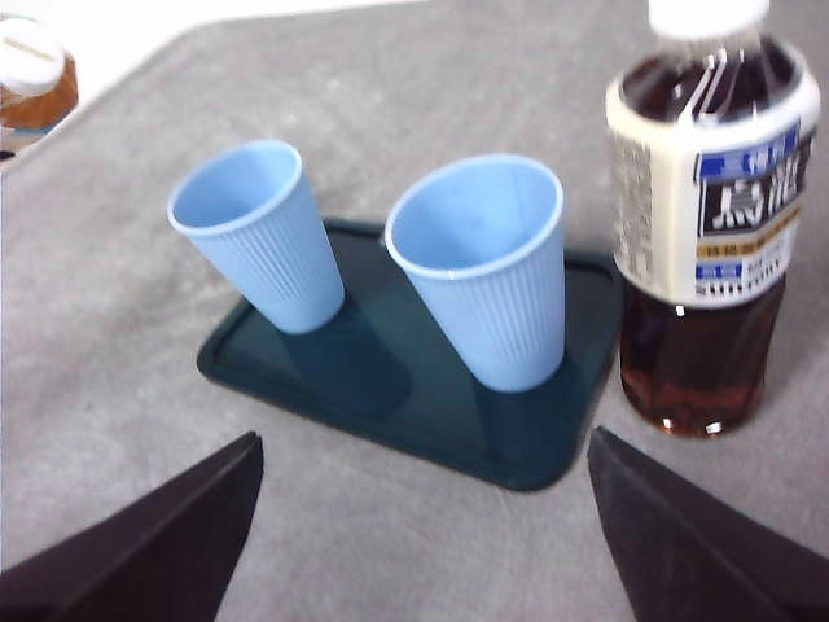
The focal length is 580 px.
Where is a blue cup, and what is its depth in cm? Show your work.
Pixel: (292, 281)
Edge pixels: (208, 162), (343, 296)
Apparent size = sqrt((343 - 208)**2 + (296 - 162)**2) = 190 px
Physical size ~ 11.9 cm
Distance from the camera = focal length * physical size / apparent size = 580 * 11.9 / 190 = 36.3 cm
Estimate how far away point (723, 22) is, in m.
0.158
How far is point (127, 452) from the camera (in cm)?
37.3
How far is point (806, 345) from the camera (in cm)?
29.7
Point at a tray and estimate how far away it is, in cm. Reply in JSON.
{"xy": [378, 375], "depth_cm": 35.4}
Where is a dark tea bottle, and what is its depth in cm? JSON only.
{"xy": [713, 119], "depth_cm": 16.6}
